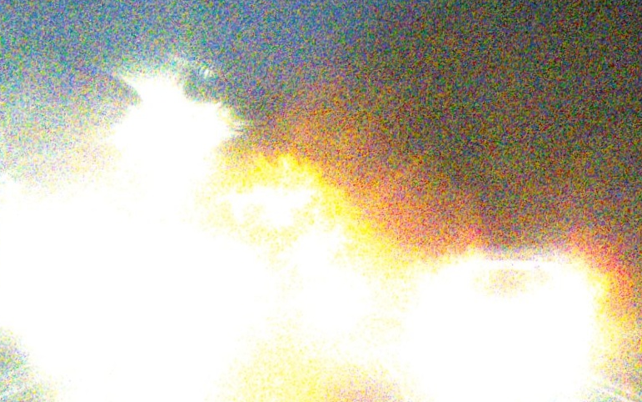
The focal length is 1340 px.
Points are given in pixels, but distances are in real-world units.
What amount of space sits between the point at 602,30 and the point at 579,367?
23524 millimetres

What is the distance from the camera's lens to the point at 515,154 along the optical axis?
16.2m

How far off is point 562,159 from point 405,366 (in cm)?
304

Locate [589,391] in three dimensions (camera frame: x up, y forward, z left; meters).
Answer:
(-2.19, 16.07, -3.26)

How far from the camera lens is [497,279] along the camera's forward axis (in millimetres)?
16169

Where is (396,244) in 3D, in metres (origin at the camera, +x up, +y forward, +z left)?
(-0.50, 16.25, -0.91)

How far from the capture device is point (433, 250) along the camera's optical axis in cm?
1625

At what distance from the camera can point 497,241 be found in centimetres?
1627

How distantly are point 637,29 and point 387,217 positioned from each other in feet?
76.9

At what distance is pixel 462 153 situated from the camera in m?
16.2

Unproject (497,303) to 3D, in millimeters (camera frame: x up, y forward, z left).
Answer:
(-1170, 16117, -2128)

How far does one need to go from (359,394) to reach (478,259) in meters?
2.13

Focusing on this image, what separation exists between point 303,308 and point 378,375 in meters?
28.1

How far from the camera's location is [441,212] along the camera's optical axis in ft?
53.3

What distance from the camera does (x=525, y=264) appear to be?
16.3m

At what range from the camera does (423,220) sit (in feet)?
53.3

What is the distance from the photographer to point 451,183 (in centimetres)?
1639
